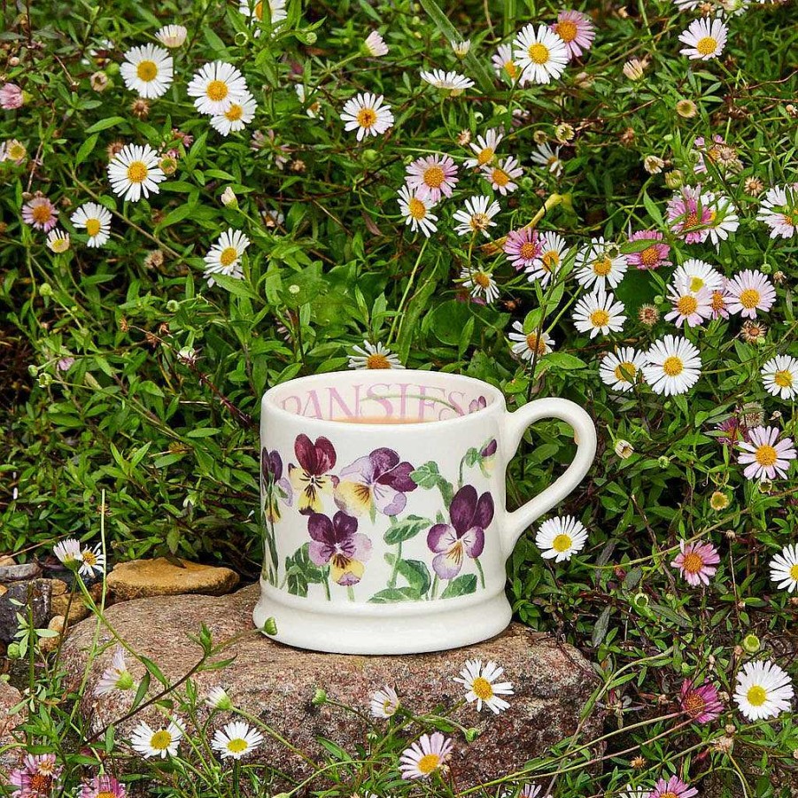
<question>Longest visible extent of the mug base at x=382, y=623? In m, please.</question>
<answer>The maximum extent of the mug base at x=382, y=623 is roughly 0.077 m.</answer>
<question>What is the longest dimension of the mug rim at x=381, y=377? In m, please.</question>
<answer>The physical length of the mug rim at x=381, y=377 comes to roughly 0.077 m.</answer>
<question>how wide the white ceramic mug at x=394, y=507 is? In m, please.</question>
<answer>Measured across, the white ceramic mug at x=394, y=507 comes to 0.099 m.</answer>
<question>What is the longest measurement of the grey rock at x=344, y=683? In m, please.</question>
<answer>Based on the photo, the length of the grey rock at x=344, y=683 is estimated at 0.166 m.</answer>
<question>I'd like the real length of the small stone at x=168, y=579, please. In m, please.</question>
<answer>The longest side of the small stone at x=168, y=579 is approximately 0.044 m.</answer>
